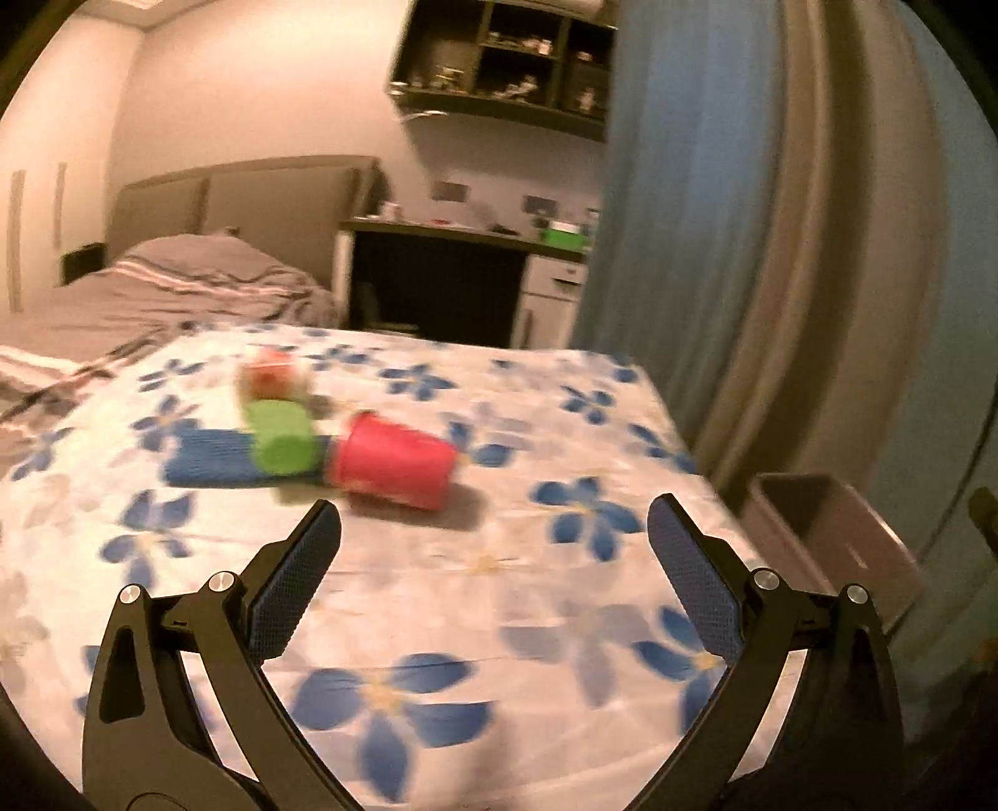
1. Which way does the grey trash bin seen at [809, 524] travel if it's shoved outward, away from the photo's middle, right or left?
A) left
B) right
B) right
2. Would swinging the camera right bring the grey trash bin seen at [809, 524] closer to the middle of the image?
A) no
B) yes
B) yes
